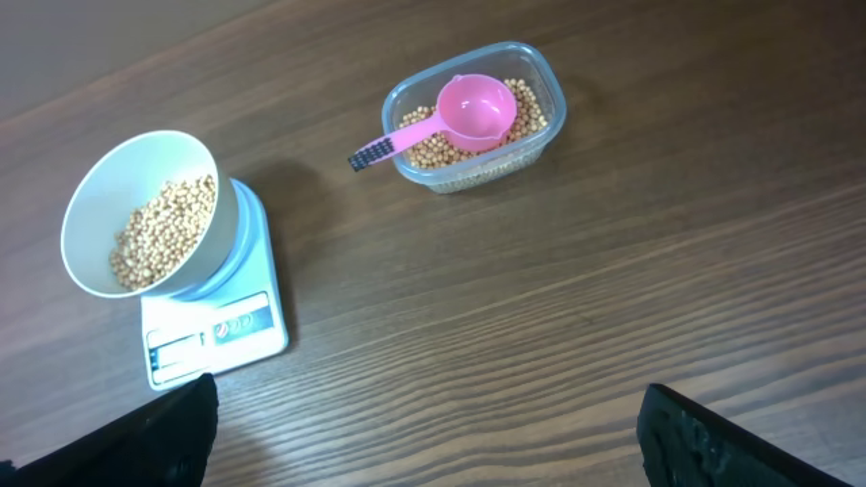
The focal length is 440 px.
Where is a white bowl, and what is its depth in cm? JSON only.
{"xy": [164, 156], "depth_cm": 45.3}
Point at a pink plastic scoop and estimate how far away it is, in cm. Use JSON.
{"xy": [476, 103], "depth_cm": 43.8}
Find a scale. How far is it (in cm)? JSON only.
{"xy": [211, 325], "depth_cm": 44.0}
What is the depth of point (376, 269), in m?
0.44
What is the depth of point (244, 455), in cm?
41.0
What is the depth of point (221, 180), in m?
0.40
